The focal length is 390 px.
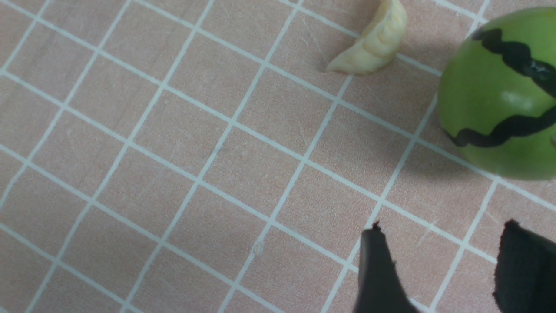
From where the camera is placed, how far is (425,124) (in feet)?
0.725

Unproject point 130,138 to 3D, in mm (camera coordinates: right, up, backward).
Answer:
(-92, 15, -234)

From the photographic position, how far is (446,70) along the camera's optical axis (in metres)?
0.184

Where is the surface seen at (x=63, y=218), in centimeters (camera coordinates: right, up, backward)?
(-12.9, -3.2, -23.0)

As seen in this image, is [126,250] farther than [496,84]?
Yes

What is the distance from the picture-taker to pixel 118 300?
220 millimetres

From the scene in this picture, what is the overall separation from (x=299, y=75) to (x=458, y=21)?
97mm

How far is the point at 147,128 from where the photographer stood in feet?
0.768

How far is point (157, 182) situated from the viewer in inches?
9.00

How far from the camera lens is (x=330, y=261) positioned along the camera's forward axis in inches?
8.43

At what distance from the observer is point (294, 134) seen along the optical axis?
226mm

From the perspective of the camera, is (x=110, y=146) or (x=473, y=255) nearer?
(x=473, y=255)

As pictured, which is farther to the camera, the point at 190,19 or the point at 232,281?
the point at 190,19

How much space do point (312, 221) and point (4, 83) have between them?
20.9 cm

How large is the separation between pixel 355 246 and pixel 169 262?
104 mm

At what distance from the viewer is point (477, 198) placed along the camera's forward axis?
0.698 feet

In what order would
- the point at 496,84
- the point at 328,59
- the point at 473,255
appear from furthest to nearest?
the point at 328,59
the point at 473,255
the point at 496,84

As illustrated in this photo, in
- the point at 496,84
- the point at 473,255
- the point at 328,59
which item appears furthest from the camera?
the point at 328,59

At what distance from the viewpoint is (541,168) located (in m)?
0.161

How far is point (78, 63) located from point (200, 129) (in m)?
0.089

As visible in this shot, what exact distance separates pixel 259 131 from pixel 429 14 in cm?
12.0

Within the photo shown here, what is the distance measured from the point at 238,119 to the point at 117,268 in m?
0.108

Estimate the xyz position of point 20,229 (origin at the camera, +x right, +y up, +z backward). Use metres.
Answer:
(-0.155, -0.038, -0.231)
